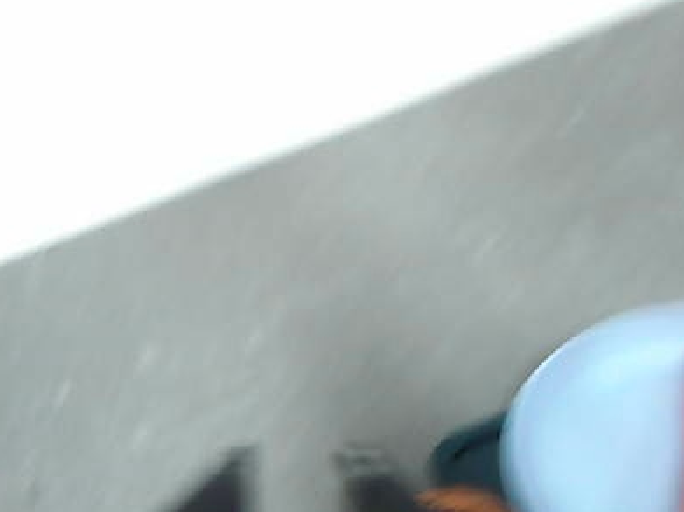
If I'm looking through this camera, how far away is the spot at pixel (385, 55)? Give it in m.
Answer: Close to 0.731 meters.
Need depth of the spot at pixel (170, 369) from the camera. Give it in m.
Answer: About 0.579 meters from the camera.
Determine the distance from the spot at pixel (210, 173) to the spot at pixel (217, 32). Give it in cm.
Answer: Around 13.1 centimeters.
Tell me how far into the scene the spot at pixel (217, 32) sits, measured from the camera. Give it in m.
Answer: Estimated at 0.665 meters.
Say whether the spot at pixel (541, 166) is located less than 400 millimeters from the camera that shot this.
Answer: No.
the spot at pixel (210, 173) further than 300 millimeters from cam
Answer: Yes.
